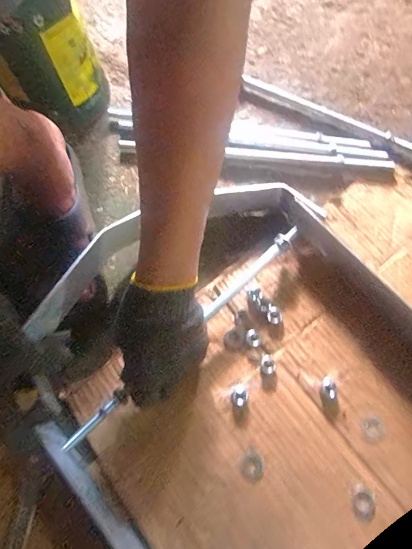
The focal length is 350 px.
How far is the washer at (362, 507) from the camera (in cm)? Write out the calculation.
Opposite edges: (363, 489), (363, 522)
Physical span ≈ 3.5 cm
Span in the image = 522 - 489 = 33 px
Depth = focal length · physical span / span in the image = 350 · 3.5 / 33 = 37.1 cm
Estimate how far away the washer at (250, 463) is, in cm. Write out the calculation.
Opposite edges: (251, 447), (252, 483)
Physical span ≈ 3.9 cm
Span in the image = √((252 - 251)² + (483 - 447)²) = 36 px
Depth = focal length · physical span / span in the image = 350 · 3.9 / 36 = 37.9 cm
